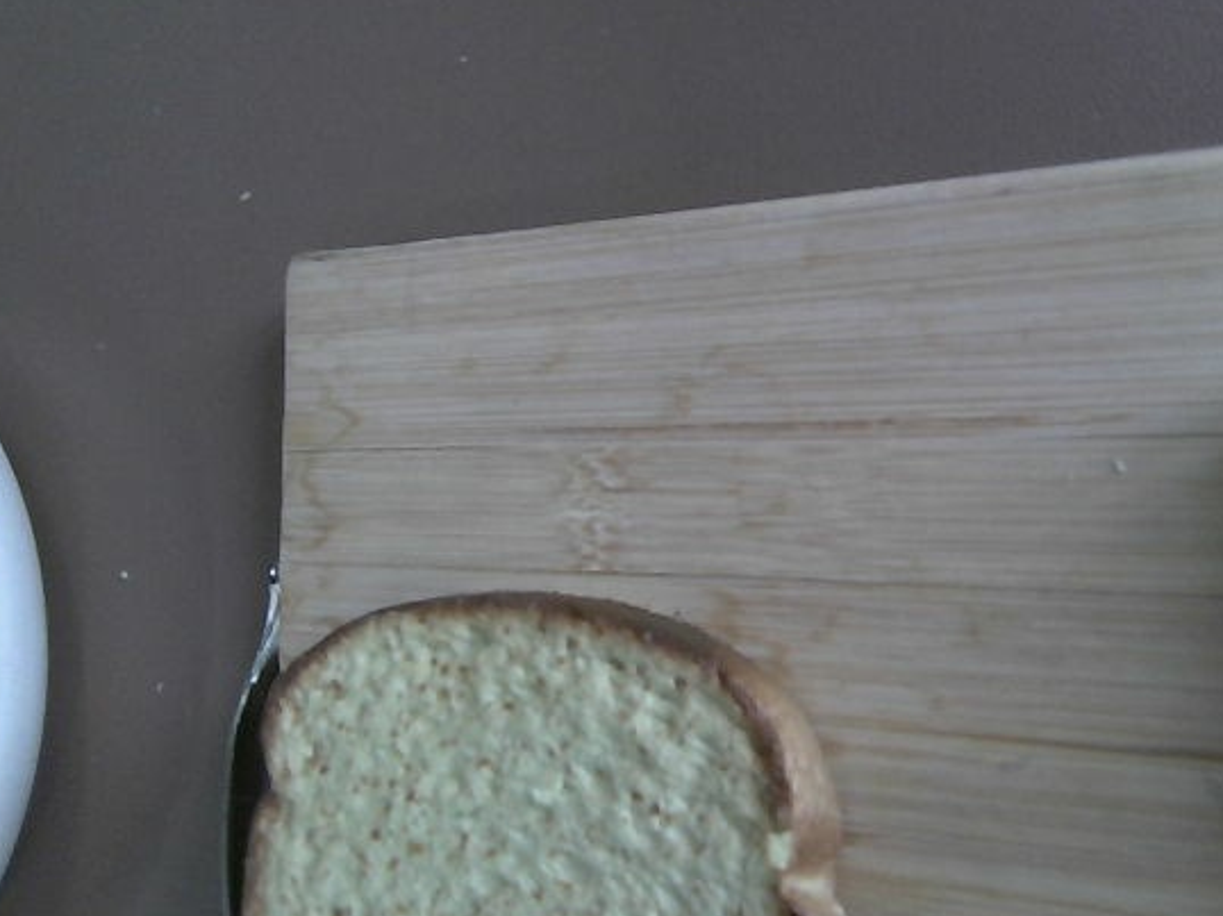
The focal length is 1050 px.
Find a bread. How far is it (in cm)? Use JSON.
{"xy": [546, 808], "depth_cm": 15.8}
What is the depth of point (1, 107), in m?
0.28
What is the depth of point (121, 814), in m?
0.25
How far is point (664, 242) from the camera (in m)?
0.19
